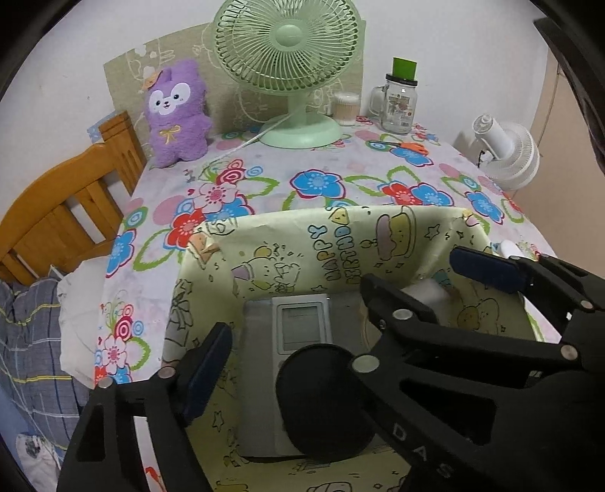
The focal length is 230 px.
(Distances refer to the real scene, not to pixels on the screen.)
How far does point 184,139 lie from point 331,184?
290 mm

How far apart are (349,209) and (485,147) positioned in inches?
31.12

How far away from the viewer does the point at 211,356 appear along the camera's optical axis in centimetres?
8.1

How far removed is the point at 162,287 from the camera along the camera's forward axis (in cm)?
21.7

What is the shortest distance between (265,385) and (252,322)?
0.053 meters

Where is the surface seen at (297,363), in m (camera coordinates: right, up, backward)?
(-0.004, -0.057, -0.128)

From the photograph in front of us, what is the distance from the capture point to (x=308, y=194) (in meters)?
0.298

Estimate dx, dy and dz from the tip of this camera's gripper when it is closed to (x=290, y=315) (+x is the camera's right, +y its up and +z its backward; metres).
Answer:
(-0.010, -0.003, -0.041)

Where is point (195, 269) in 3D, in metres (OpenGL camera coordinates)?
(-0.060, -0.003, -0.118)

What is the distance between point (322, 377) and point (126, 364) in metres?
0.195

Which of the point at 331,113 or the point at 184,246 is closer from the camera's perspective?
the point at 184,246

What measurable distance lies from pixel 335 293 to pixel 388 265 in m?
0.051

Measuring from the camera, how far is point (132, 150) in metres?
0.360

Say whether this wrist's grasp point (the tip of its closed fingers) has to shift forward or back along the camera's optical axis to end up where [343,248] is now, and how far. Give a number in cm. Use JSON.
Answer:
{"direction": "forward", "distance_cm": 2.3}

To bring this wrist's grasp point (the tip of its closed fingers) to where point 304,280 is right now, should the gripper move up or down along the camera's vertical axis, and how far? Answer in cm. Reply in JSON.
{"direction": "up", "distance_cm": 2.3}

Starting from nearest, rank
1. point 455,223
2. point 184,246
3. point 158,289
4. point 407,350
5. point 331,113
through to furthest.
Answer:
point 407,350, point 455,223, point 158,289, point 184,246, point 331,113

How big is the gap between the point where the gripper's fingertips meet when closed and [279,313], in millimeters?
46

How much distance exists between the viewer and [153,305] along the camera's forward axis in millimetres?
205

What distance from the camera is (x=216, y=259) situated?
0.139 meters

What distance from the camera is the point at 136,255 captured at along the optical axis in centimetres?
24.6

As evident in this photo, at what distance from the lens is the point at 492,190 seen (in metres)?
0.330

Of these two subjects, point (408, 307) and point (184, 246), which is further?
point (184, 246)

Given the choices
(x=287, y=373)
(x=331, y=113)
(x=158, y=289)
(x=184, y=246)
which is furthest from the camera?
(x=331, y=113)

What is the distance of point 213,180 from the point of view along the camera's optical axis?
333 mm

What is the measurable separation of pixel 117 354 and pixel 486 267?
1.051 ft

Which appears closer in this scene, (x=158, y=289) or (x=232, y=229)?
(x=232, y=229)

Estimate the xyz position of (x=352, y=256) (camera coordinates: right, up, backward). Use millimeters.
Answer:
(33, 6, -161)
